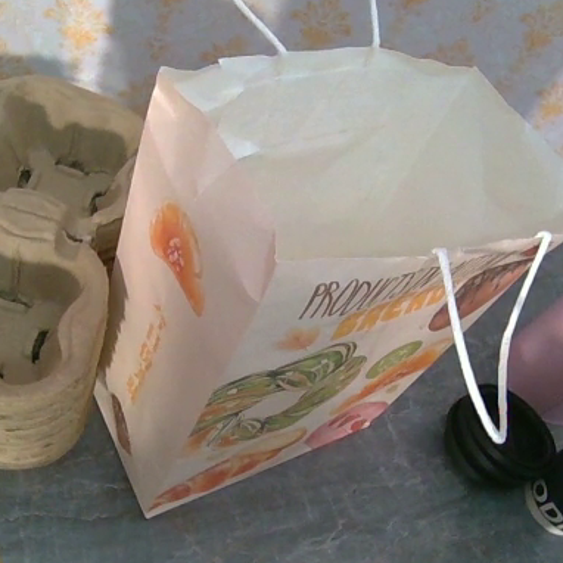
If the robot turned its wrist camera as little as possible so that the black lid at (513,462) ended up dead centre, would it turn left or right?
right
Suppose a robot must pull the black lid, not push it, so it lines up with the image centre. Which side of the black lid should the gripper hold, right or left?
left
